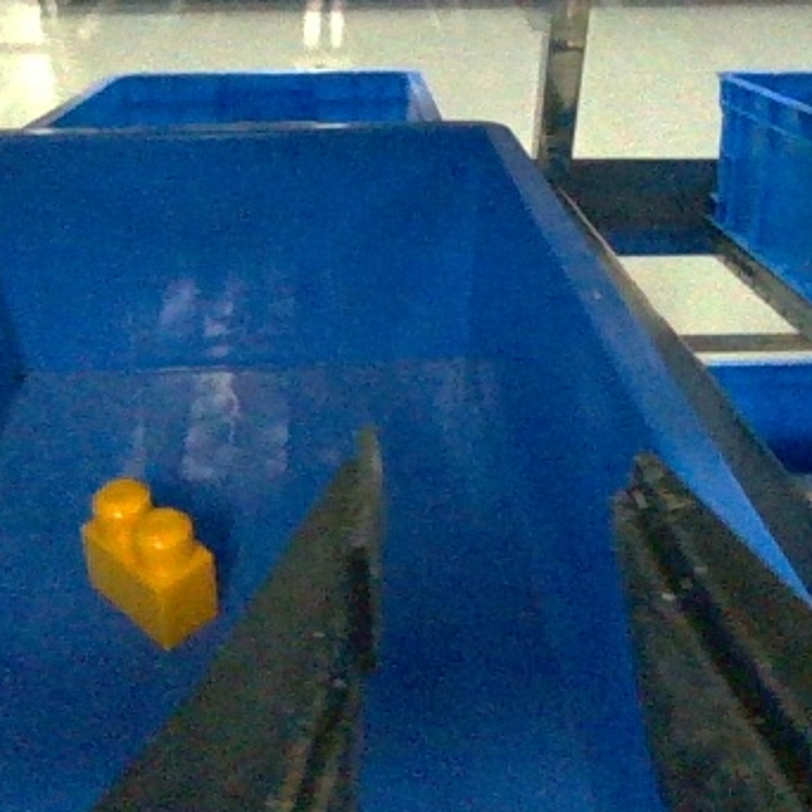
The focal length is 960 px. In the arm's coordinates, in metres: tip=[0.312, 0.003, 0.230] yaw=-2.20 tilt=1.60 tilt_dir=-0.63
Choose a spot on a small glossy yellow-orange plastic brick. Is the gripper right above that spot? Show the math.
Small glossy yellow-orange plastic brick: pixel (148, 559)
Spot straight below the gripper: below the image
Offset right in the image ≈ -0.125 m
Offset up in the image ≈ 0.234 m
Image right, in the arm's axes = (cos(yaw), sin(yaw)) = (cos(-2.20), sin(-2.20)) = (-0.589, -0.808)
Image up, in the arm's axes = (-sin(yaw), cos(yaw)) = (0.808, -0.589)
Move = offset right × image right + offset up × image up = -0.125 × (-0.589, -0.808) + 0.234 × (0.808, -0.589) = (0.263, -0.037) m
Goal = tip + move = (0.312, 0.003) + (0.263, -0.037) = (0.575, -0.034) m
Length of the move = √(0.263² + (-0.037)²) = 0.266 m
Lined up (within 0.02 m)? 0.266 ≥ 0.02, so no
